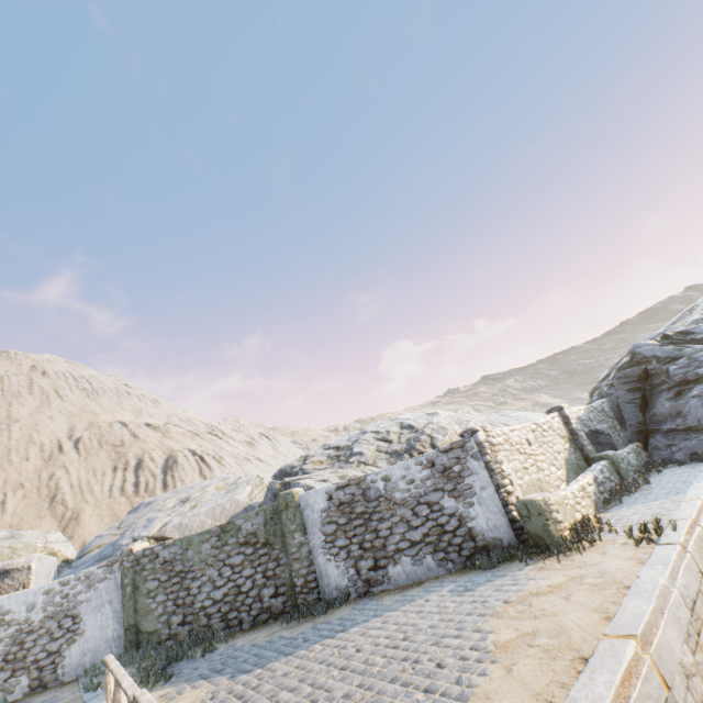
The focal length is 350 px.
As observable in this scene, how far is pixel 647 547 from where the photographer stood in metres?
6.66

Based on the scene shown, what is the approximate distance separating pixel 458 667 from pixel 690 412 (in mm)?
13170

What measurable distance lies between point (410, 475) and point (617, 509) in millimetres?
5751

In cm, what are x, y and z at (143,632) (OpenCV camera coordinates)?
(-658, 887, 1111)

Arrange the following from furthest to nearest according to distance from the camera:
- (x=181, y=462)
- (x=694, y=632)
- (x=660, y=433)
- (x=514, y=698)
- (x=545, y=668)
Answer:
(x=181, y=462) > (x=660, y=433) > (x=694, y=632) > (x=545, y=668) > (x=514, y=698)

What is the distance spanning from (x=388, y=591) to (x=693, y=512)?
7.07m

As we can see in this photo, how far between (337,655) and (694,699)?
5.13 m

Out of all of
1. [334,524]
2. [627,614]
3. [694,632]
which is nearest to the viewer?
[627,614]

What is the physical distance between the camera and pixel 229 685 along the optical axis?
22.1 feet

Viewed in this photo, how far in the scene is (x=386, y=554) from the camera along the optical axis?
9648 millimetres

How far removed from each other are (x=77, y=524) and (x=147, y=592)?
28535 millimetres

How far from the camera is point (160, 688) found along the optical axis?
782 cm

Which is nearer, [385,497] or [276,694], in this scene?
[276,694]

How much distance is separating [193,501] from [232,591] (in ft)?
21.2

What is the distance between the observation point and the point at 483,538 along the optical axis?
9070 mm

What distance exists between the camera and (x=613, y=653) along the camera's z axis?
12.9 ft

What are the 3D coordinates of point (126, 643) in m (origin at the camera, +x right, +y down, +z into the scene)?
(-7.13, 9.26, 11.16)

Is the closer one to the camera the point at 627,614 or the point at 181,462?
the point at 627,614

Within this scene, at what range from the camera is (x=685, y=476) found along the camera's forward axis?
35.3 feet

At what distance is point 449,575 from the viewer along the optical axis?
8.90 metres

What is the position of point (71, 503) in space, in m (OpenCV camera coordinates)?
(-27.51, 14.97, 34.59)

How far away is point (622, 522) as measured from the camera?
28.0 feet
